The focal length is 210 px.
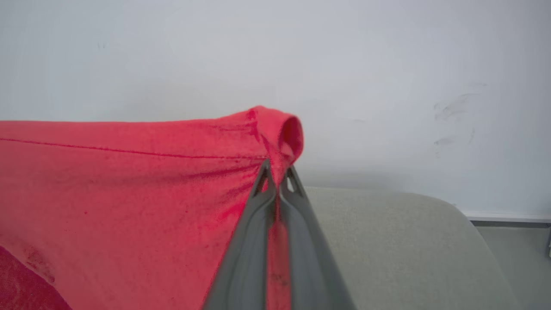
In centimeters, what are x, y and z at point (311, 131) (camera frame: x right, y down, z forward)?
(9.1, -5.4, 52.2)

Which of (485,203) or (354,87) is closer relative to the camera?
(354,87)

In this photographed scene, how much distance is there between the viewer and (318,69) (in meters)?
0.42

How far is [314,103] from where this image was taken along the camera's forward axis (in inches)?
18.55

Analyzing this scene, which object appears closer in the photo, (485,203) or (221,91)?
(221,91)

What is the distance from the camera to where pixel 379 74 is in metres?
0.41

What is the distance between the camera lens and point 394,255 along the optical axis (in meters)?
0.31

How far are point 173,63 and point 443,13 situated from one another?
50.6 centimetres

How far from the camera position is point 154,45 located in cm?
41.7

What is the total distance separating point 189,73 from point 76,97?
1.098ft

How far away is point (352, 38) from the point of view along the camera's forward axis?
37.7cm

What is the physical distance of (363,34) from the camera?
14.57 inches

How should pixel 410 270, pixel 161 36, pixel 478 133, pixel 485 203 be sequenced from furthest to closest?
pixel 485 203, pixel 478 133, pixel 161 36, pixel 410 270

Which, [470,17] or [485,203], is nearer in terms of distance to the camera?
[470,17]

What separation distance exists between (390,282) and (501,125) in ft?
1.51

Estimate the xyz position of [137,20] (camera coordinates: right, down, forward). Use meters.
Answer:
(-0.261, -0.251, 0.388)

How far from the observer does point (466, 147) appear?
50.5 cm

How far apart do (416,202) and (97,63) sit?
0.72 meters

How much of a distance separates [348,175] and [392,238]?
290 millimetres

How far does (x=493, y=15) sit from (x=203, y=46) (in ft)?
1.67

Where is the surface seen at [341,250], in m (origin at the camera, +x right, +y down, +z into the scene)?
(0.101, 0.148, 0.316)

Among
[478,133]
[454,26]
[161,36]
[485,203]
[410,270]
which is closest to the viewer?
[410,270]

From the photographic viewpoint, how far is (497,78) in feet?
1.27
